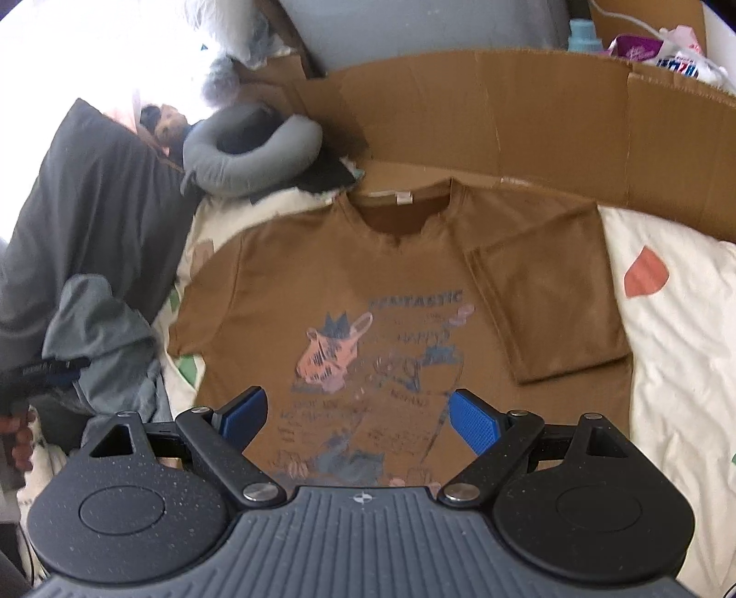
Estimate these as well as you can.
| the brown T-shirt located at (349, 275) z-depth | 0.481 m |
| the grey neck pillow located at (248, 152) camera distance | 0.625 m |
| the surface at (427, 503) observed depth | 0.053 m |
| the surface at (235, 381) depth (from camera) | 0.451 m |
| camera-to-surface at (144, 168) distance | 0.591 m |
